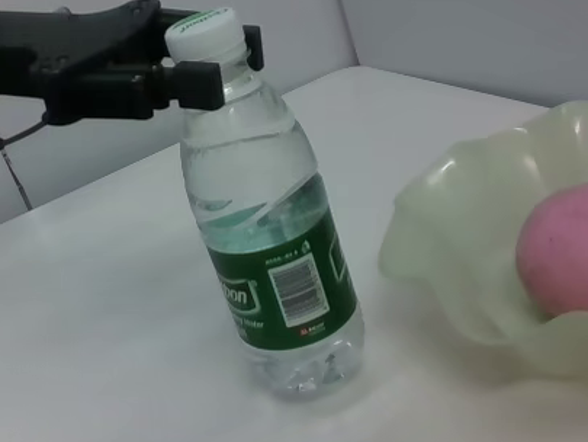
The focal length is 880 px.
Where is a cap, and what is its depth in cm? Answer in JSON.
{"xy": [209, 37], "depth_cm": 35.4}
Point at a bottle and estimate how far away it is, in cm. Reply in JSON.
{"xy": [254, 186], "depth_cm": 37.1}
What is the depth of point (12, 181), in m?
0.824
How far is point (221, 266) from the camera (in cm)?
39.9
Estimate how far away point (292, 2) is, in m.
0.844
